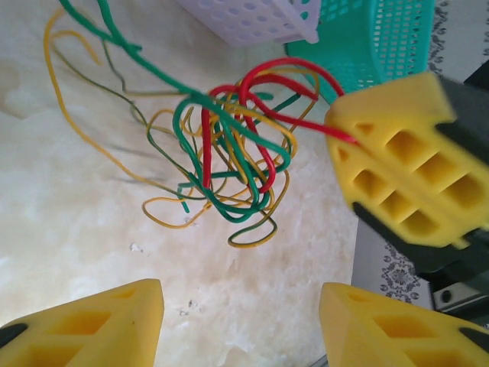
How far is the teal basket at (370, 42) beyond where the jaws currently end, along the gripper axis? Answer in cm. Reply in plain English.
In the pointing direction, the distance still to close between the jaws and the teal basket is 20.9 centimeters.
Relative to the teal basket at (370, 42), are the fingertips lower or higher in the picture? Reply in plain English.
In the picture, the fingertips appear lower than the teal basket at (370, 42).
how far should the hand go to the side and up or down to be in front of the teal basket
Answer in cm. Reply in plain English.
To line the gripper up with the teal basket, it should move 10.8 centimeters right and 7.0 centimeters up.
